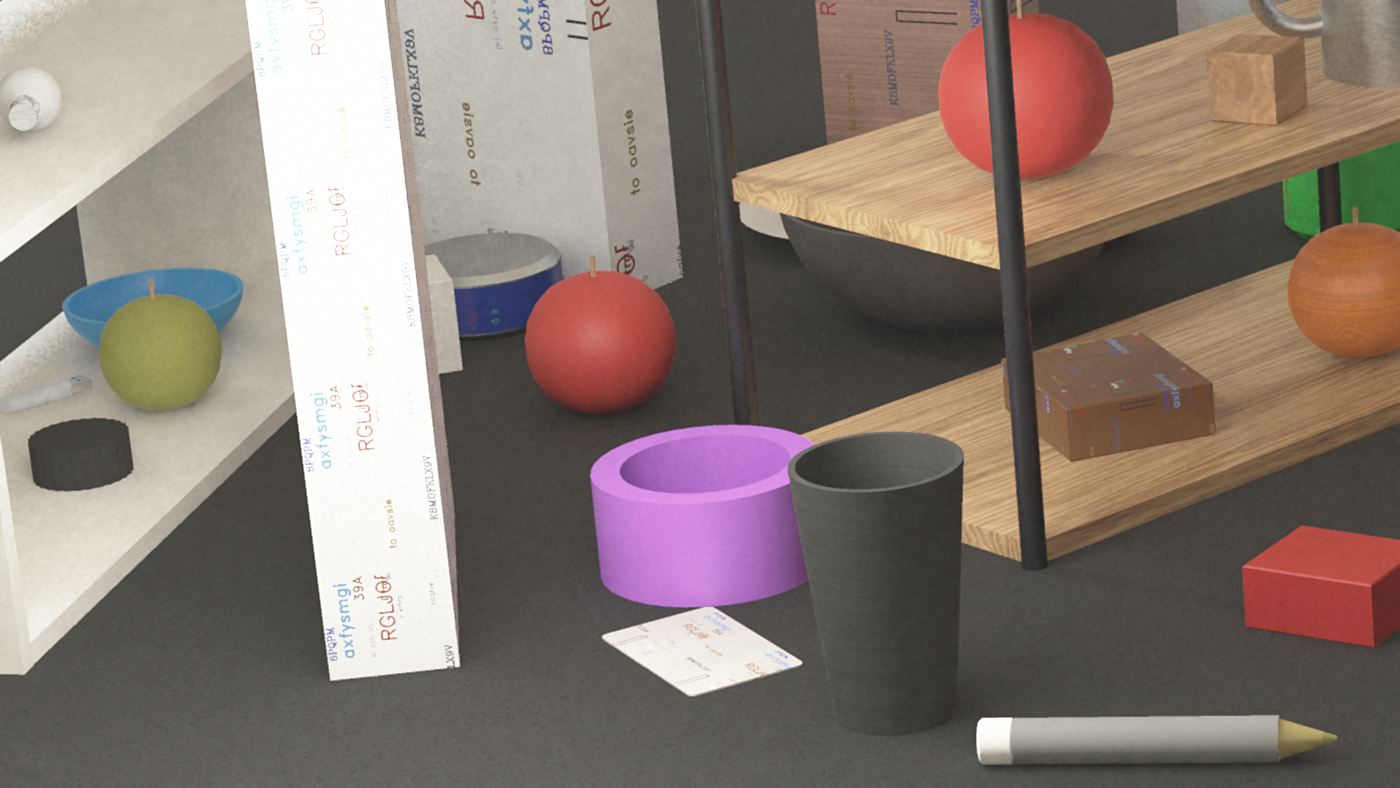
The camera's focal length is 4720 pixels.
> Ranking the marker at pixel (1143, 740) and the can at pixel (497, 280) by distance from the camera, which comes out farther?
[a] the marker [b] the can
[b]
> Say whether the surface at (688, 425) is located less than 0.9 m from the camera that shot this.
[a] No [b] Yes
[a]
> Report the depth value at the surface at (841, 501).
[a] 3.66 m [b] 1.86 m
[b]
> How far back from the lens is the block at pixel (1326, 587)?
[a] 2.88 m [b] 1.31 m [c] 4.27 m [d] 1.94 m
[d]
> Work out how far the surface at (280, 254) is from the camera's viewpoint.
[a] 1.17 m [b] 0.70 m [c] 1.95 m
[c]
> Tell me the distance from the viewpoint to the surface at (1327, 417).
[a] 1.51 m [b] 2.18 m
[b]
